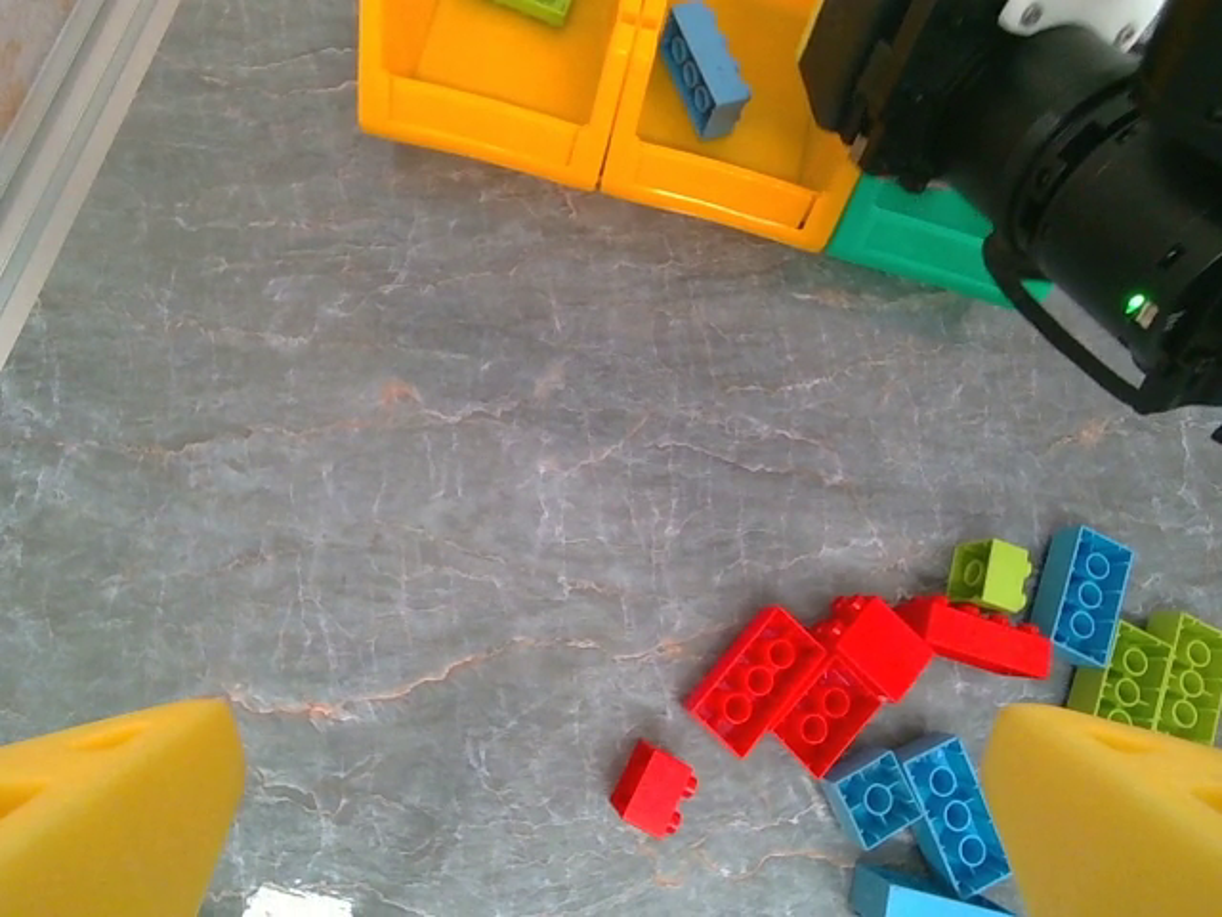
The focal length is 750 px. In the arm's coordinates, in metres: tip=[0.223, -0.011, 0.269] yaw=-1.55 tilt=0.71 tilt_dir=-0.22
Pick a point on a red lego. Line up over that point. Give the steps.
Red lego: pixel (655, 782)
Spot straight below the gripper: (503, 666)
Offset right in the picture ≈ 0.063 m
Offset up in the picture ≈ -0.047 m
Picture right, in the arm's axes = (cos(yaw), sin(yaw)) = (cos(-1.55), sin(-1.55)) = (0.021, -1.000)
Picture up, in the arm's axes = (-sin(yaw), cos(yaw)) = (1.000, 0.021)
Move = offset right · picture right + offset up · picture up = 0.063 · (0.021, -1.000) + (-0.047) · (1.000, 0.021) = (-0.046, -0.064) m
Goal = tip + move = (0.223, -0.011) + (-0.046, -0.064) = (0.177, -0.075) m
Distance to move = √((-0.046)² + (-0.064)²) = 0.079 m
Already lined up (within 0.02 m)? 0.079 ≥ 0.02, so no
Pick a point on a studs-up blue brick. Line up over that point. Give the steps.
Studs-up blue brick: pixel (1083, 577)
Spot straight below the gripper: (503, 666)
Offset right in the picture ≈ 0.293 m
Offset up in the picture ≈ 0.039 m
Picture right, in the arm's axes = (cos(yaw), sin(yaw)) = (cos(-1.55), sin(-1.55)) = (0.021, -1.000)
Picture up, in the arm's axes = (-sin(yaw), cos(yaw)) = (1.000, 0.021)
Move = offset right · picture right + offset up · picture up = 0.293 · (0.021, -1.000) + 0.039 · (1.000, 0.021) = (0.045, -0.292) m
Goal = tip + move = (0.223, -0.011) + (0.045, -0.292) = (0.268, -0.303) m
Distance to move = √(0.045² + (-0.292)²) = 0.295 m
Already lined up (within 0.02 m)? 0.295 ≥ 0.02, so no
